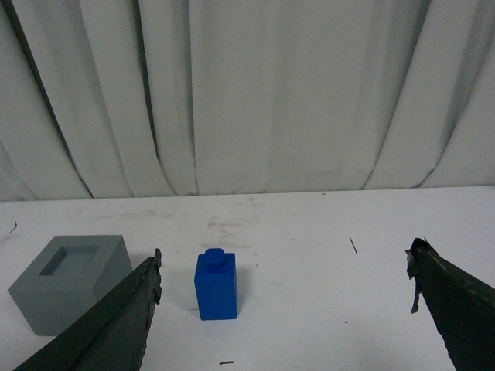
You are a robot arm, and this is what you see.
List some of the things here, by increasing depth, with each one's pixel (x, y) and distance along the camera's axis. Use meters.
- gray box: [71, 274], 0.338 m
- blue rectangular bottle: [215, 277], 0.342 m

